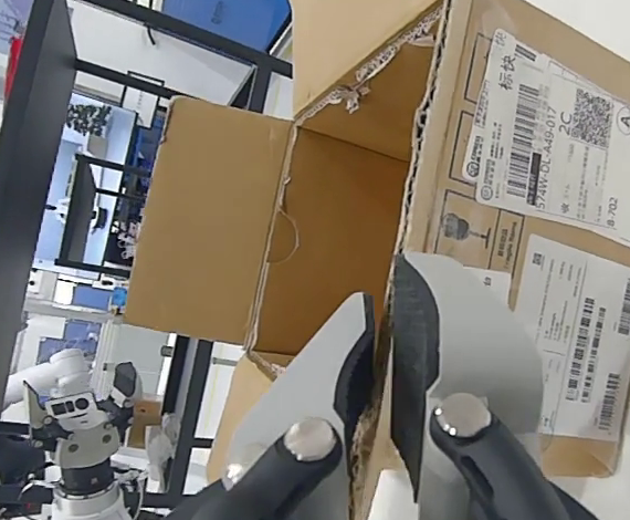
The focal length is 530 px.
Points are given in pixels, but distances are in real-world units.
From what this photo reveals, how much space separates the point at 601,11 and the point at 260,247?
35.3 cm

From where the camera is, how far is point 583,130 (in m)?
0.261

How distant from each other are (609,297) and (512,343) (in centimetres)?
21.9

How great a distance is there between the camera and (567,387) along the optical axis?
0.874 ft

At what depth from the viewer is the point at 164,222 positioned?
0.516 meters

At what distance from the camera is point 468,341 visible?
9.4 centimetres

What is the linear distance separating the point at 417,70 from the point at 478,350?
28.4cm

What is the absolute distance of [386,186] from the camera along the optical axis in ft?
1.815

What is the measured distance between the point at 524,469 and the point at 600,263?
0.762 feet

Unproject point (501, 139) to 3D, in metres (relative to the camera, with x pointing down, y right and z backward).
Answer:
(-0.055, 0.087, -0.244)

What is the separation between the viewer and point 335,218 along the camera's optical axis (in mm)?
537

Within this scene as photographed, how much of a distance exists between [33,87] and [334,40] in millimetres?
636

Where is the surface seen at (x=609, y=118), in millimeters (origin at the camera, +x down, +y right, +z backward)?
(-74, 157, -267)

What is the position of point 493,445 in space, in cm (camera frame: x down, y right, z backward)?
(2.9, 2.7, -7.8)

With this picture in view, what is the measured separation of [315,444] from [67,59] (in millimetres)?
1090

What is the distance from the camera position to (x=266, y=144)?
0.525m

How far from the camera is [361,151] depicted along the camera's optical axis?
543mm

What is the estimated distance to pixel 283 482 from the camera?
0.264 feet
